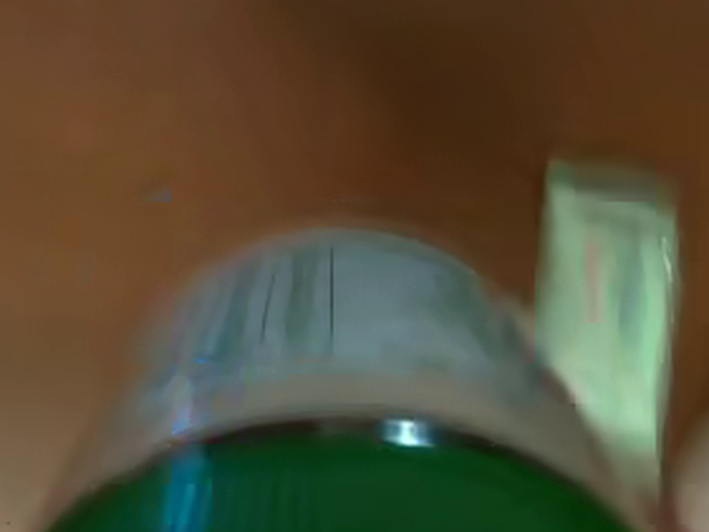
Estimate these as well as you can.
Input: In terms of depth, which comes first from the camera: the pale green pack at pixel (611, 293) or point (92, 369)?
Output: point (92, 369)
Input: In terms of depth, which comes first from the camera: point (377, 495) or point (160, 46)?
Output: point (377, 495)
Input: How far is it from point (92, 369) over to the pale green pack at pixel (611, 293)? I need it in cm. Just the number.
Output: 28.3
